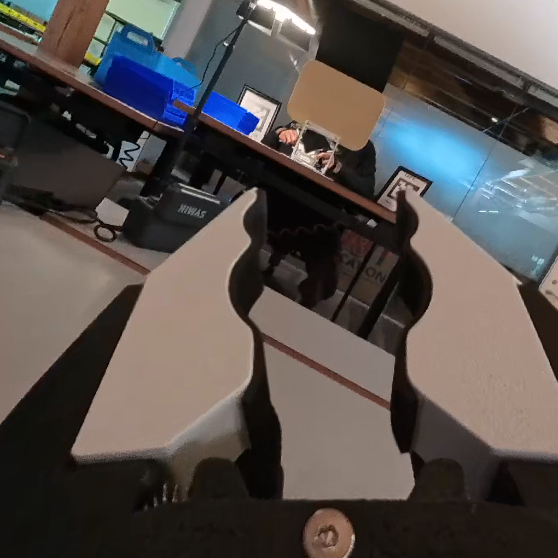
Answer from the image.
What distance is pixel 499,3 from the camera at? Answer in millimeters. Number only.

3220

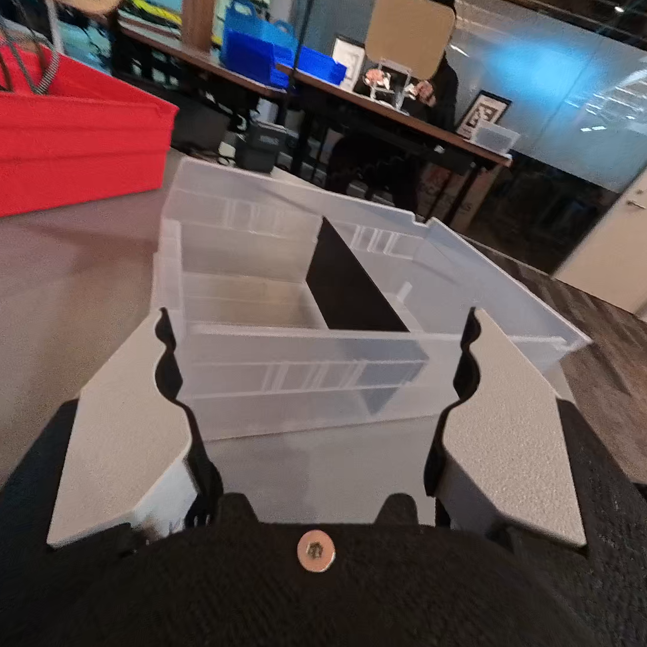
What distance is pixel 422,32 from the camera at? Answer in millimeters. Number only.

1353

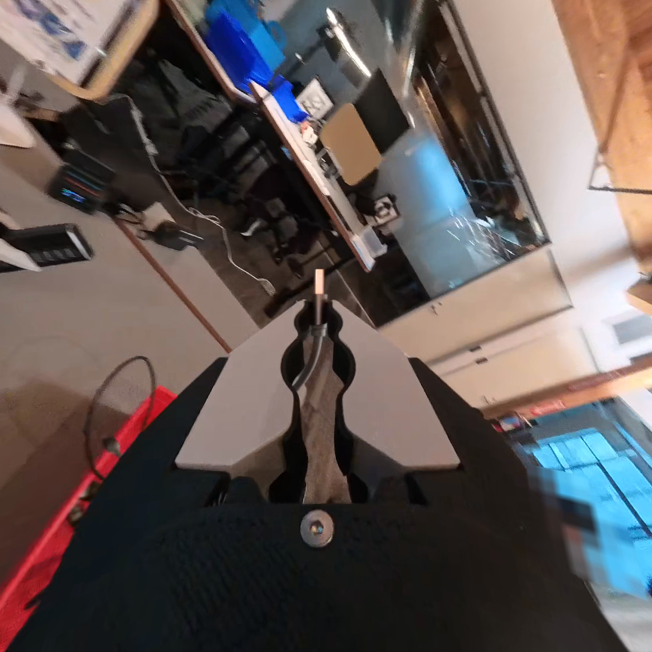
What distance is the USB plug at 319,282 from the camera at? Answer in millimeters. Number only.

145

